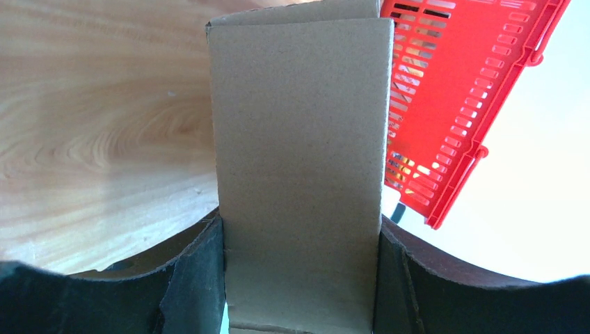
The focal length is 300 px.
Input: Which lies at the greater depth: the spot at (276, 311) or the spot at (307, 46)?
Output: spot at (276, 311)
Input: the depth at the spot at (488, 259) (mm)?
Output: 797
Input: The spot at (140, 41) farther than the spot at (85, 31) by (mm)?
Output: 26
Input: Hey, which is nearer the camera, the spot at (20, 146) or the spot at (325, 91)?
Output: spot at (325, 91)
